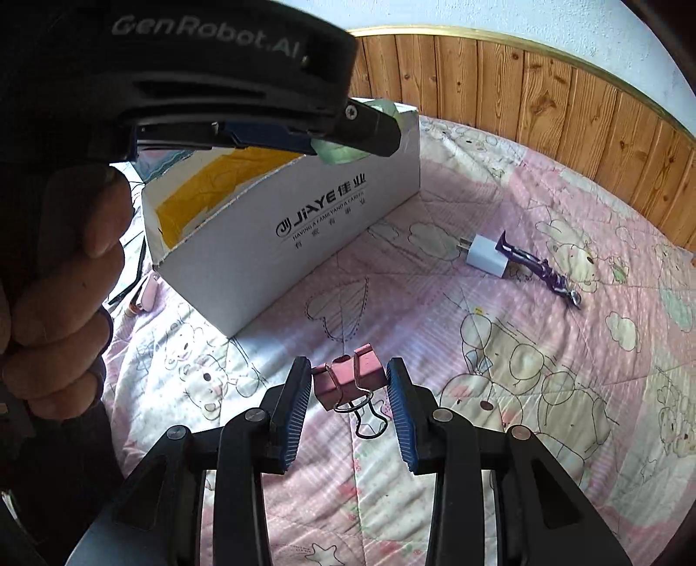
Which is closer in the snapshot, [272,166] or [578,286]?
[578,286]

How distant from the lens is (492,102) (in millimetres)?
362

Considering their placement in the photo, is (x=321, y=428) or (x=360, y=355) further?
(x=321, y=428)

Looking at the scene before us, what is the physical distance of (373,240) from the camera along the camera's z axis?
0.294 meters

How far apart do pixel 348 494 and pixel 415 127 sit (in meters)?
0.355

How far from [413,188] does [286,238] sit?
0.190 meters

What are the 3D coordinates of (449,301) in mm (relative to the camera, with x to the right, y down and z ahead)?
(94, 6, 237)

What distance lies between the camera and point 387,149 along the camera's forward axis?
0.322ft

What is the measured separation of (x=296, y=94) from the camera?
0.042 metres

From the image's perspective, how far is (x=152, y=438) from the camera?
0.641 ft

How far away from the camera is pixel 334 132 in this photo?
7.8 cm

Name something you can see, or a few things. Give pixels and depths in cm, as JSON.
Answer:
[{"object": "pink binder clip", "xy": [349, 377], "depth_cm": 11.3}]

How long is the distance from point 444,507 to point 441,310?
0.204 m

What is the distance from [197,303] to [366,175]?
196 mm

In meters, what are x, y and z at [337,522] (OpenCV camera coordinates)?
(-0.008, 0.168, 0.145)

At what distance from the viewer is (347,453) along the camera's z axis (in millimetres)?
178

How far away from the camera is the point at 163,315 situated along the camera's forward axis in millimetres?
286

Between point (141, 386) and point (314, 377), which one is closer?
point (314, 377)
